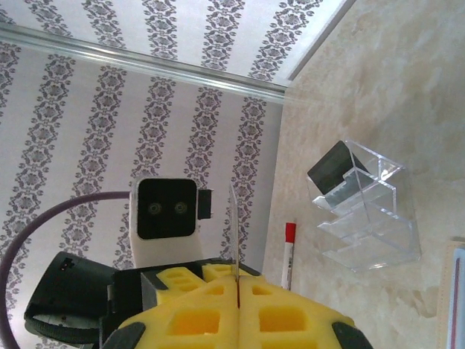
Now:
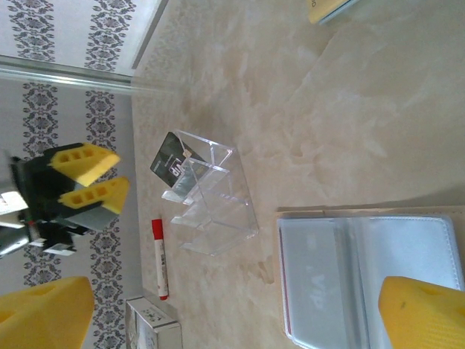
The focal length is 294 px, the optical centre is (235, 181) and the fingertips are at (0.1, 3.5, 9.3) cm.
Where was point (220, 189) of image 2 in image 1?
[382, 204]
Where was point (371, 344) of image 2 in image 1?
out of view
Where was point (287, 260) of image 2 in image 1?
[463, 295]
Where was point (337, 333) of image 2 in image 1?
out of view
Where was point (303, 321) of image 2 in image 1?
out of view
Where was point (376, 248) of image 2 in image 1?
out of view
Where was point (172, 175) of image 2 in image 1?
[331, 183]
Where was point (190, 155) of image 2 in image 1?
[357, 165]
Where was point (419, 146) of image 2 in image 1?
out of view
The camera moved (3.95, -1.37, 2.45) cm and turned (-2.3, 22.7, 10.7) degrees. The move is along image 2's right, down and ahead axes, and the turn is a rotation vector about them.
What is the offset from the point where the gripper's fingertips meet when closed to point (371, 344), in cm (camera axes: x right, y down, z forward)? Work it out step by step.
Same point in image 1: out of view, so can't triangulate
Estimated depth: about 17.3 cm
Right of the camera: about 8.1 cm
Down from the camera: about 9.8 cm
Offset = (right, down, depth) - fingertips = (8.1, 9.8, 17.3) - (0.1, 3.5, 9.3) = (8.0, 6.3, 8.0) cm
Is that point where the fingertips would close? no
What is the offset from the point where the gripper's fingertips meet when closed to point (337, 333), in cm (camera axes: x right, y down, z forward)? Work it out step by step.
Same point in image 1: out of view, so can't triangulate
Estimated depth: about 19.6 cm
Right of the camera: about 6.9 cm
Down from the camera: about 10.3 cm
Offset = (right, down, depth) - fingertips = (6.9, 10.3, 19.6) - (0.1, 3.5, 9.3) = (6.8, 6.8, 10.3) cm
Is that point where the fingertips would close? no
